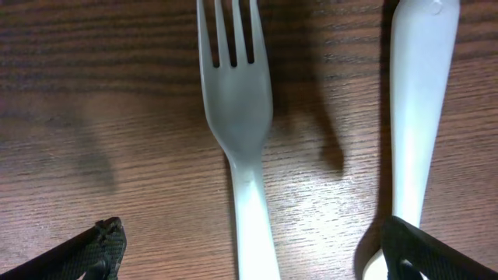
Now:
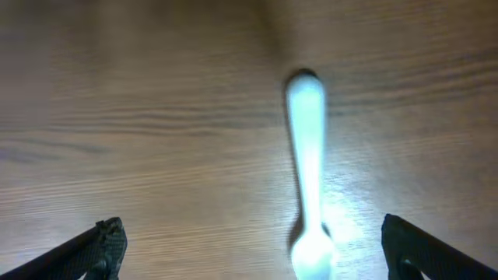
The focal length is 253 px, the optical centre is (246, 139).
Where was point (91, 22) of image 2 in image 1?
out of view
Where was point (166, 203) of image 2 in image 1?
[178, 208]
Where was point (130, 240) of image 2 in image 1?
[120, 266]
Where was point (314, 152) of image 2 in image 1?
[424, 120]
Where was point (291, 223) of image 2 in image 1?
[365, 231]
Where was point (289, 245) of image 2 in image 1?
[359, 261]
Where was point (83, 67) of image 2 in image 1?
out of view
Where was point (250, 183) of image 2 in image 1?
[311, 173]
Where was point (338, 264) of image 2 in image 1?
out of view
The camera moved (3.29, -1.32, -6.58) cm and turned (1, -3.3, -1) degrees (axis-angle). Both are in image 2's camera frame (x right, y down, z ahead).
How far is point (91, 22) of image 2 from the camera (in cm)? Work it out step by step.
In image 1: out of view, so can't triangulate
Depth: about 14.4 cm
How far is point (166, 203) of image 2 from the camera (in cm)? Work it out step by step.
In image 1: (178, 208)
Lens distortion: small
Without the rotation = (178, 208) rotated by (-1, 3.3, 1) degrees = (192, 211)
Parallax in x = 192 - 166 = 26 px
Pixels from centre = 192 - 246 = -54 px
Depth = (focal length * move right - pixels from centre * move ahead) / parallax = (253 * 3.29 - (-54) * (-6.58)) / 26 = (832.37 - 355.32) / 26 = 477.05 / 26 = 18.3 cm
